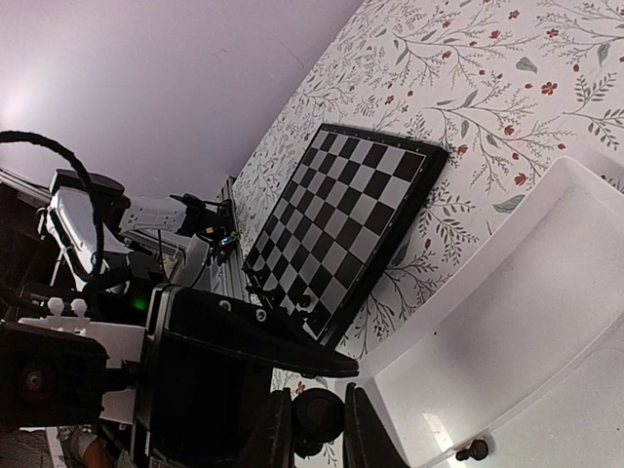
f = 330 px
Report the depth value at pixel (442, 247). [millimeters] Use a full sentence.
Relative to the camera, pixel (442, 247) sits at a depth of 285 millimeters.
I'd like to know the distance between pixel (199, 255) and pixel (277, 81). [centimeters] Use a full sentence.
The estimated distance from pixel (277, 81) to pixel (199, 255) is 50.6 centimeters.
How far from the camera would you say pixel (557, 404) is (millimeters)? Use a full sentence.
Pixel (557, 404) has a depth from the camera of 153 millimeters.
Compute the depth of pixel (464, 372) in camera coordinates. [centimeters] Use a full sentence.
Pixel (464, 372) appears at a camera distance of 21.8 centimeters.
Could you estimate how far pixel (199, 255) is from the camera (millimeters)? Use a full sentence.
The distance from the camera to pixel (199, 255) is 863 millimeters.
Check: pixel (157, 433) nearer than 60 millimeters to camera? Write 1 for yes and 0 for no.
0
